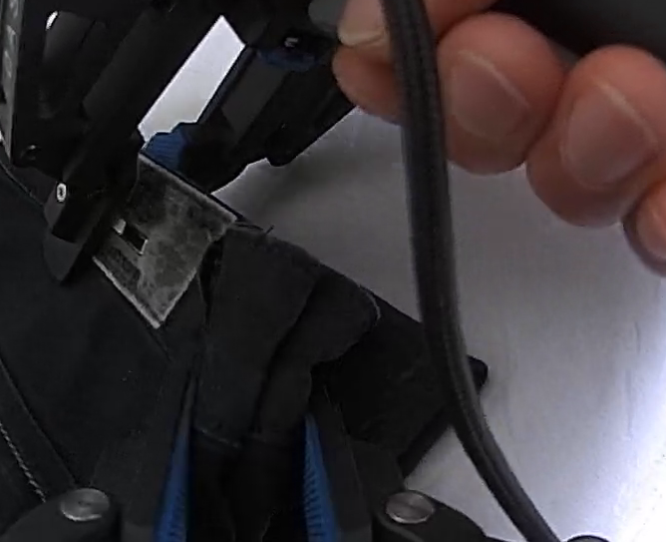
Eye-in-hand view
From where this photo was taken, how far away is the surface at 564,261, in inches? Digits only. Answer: 6.8
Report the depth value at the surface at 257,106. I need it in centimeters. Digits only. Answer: 18.5
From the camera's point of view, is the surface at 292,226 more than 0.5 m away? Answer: no
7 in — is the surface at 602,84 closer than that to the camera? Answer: yes
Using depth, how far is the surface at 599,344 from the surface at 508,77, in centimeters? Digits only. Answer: 10.5
